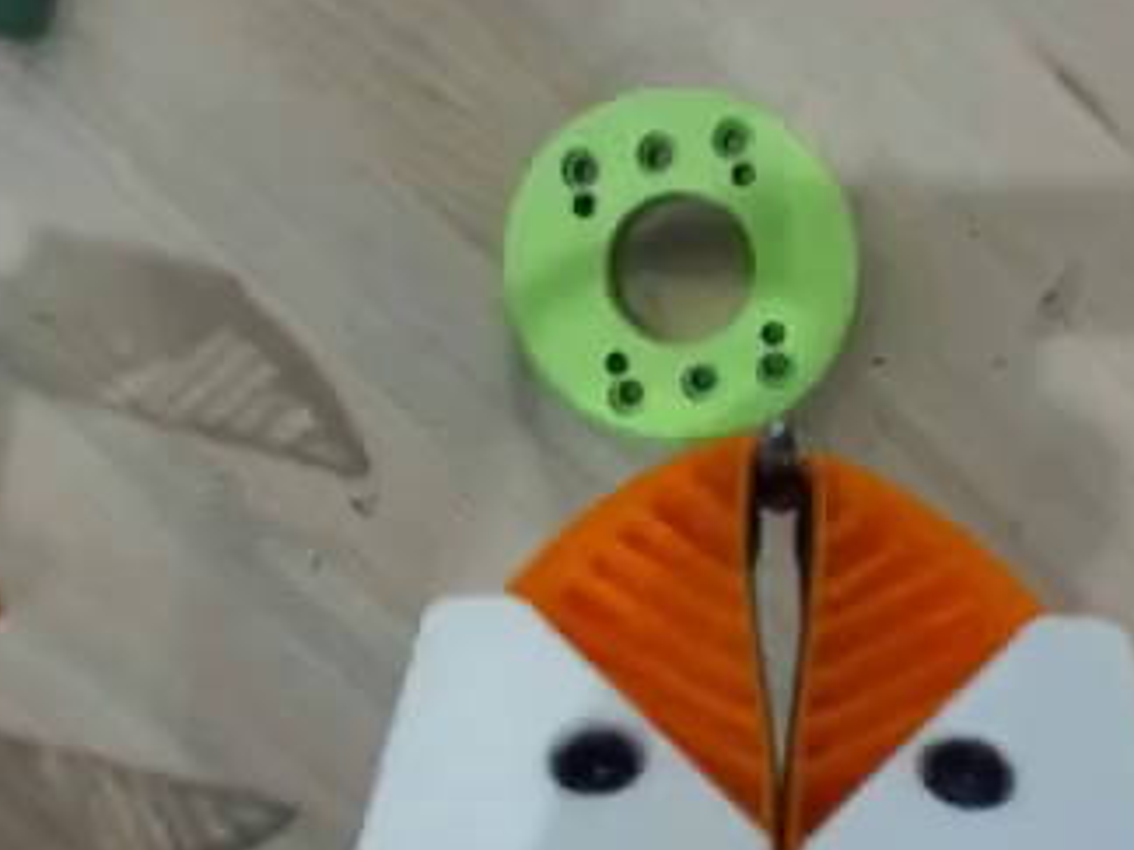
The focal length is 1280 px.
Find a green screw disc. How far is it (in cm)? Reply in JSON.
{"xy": [684, 267], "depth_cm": 33.5}
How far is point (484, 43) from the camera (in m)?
0.33
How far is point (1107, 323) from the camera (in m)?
0.34
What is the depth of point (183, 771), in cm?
35.8
